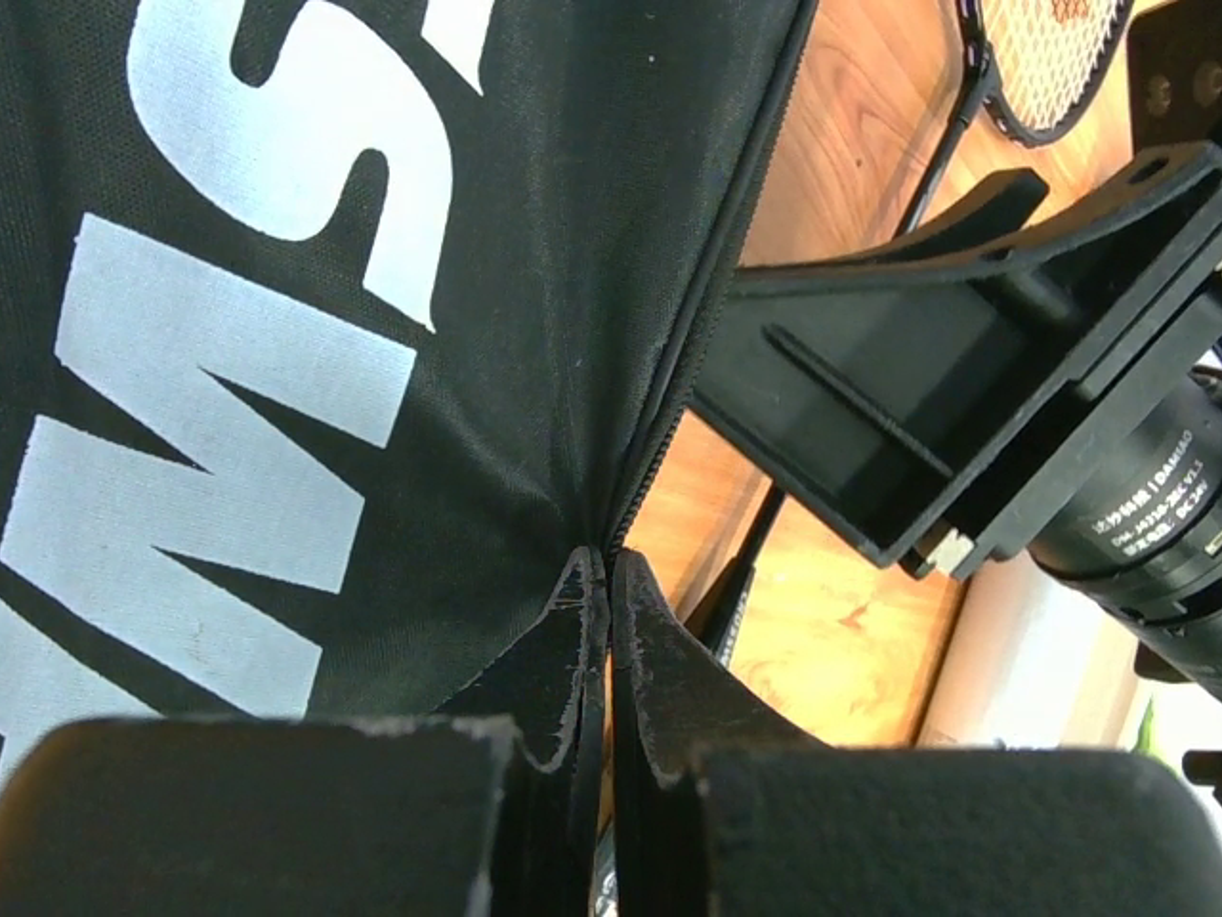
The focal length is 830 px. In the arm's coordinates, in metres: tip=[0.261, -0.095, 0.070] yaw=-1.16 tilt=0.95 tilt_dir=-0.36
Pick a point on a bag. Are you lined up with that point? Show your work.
Bag: at (260, 268)
Going straight down, the gripper lands at: (449, 499)
Gap right in the image ≈ -0.034 m
Gap up in the image ≈ 0.051 m
Image right, in the arm's axes = (cos(yaw), sin(yaw)) = (cos(-1.16), sin(-1.16)) = (0.399, -0.917)
Image up, in the arm's axes = (-sin(yaw), cos(yaw)) = (0.917, 0.399)
Move = gap right * image right + gap up * image up = -0.034 * (0.399, -0.917) + 0.051 * (0.917, 0.399) = (0.033, 0.052) m
Target = tip + move = (0.261, -0.095) + (0.033, 0.052) = (0.294, -0.043) m
Distance to move = sqrt(0.033^2 + 0.052^2) = 0.062 m
Lined up (within 0.02 m)? 0.062 >= 0.02, so no
